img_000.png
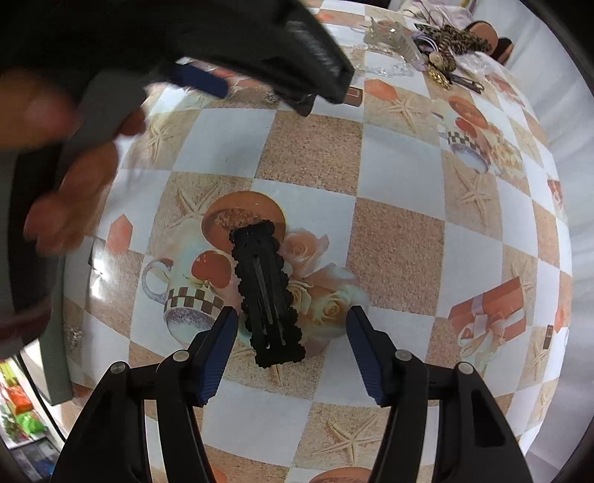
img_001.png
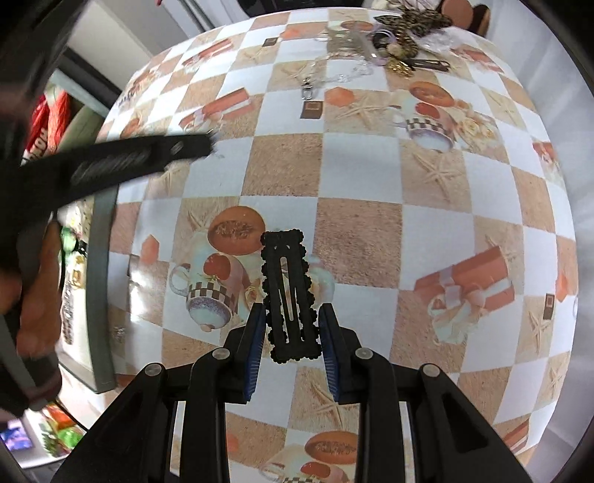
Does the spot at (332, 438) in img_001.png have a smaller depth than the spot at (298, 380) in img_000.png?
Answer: nope
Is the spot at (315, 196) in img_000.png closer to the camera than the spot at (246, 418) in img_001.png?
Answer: yep
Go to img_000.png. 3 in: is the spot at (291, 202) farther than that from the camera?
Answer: yep
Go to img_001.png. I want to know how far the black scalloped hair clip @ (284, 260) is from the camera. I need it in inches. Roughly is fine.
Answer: 5 in
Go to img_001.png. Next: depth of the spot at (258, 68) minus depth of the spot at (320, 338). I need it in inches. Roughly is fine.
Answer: 4 in
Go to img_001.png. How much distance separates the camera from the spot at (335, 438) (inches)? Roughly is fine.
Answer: 5 in
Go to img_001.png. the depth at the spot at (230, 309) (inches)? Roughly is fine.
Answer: 7 in
